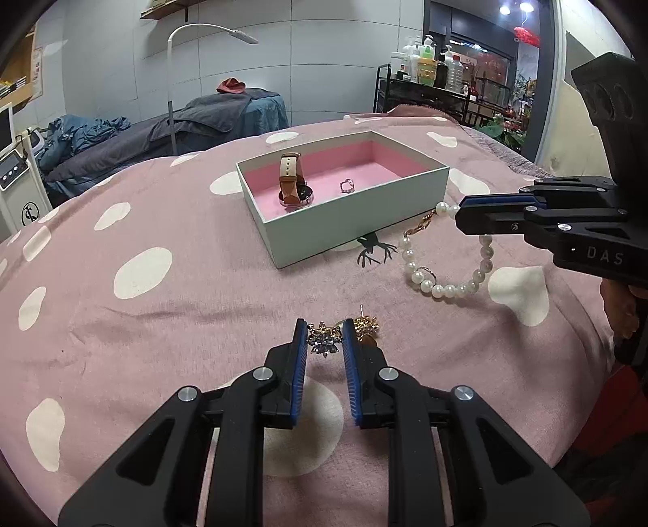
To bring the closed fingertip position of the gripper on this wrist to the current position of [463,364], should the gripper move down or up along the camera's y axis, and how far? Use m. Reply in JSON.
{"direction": "down", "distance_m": 0.028}

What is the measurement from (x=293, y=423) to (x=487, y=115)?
516.6 centimetres

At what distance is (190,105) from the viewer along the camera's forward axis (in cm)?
74.8

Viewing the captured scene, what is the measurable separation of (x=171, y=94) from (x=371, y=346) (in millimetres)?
1870

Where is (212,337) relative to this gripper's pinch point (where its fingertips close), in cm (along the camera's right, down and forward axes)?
(-7.3, 1.5, 1.7)

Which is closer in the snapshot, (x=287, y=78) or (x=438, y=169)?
(x=438, y=169)

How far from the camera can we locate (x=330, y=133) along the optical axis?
1.472 ft

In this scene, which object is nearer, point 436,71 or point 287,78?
point 436,71

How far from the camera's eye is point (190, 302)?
0.169 metres

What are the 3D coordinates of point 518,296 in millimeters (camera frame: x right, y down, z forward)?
(151, 27, 149)

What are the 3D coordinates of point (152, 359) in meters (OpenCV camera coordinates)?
(-0.115, 0.066, 0.130)

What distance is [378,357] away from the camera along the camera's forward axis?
9.2cm

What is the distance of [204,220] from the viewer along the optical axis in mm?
253

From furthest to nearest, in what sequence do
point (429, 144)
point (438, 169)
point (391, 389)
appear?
point (429, 144), point (438, 169), point (391, 389)

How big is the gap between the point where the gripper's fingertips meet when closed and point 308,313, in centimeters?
4.0

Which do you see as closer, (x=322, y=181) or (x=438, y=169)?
(x=438, y=169)

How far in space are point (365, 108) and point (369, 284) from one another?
4.600 feet

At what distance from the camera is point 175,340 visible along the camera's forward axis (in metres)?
0.143

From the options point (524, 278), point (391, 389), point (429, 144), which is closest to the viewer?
point (391, 389)

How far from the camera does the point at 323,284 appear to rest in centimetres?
18.9

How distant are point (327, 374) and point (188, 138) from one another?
0.912 metres

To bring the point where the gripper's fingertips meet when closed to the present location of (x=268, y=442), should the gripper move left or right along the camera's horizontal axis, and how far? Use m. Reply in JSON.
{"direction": "left", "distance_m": 0.027}

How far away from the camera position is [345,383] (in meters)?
0.123

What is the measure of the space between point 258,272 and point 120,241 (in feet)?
0.647

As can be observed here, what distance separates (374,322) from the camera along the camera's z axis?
0.524ft

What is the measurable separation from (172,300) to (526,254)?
12.73 inches

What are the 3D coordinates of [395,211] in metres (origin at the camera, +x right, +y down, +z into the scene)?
(0.068, -0.049, 0.227)
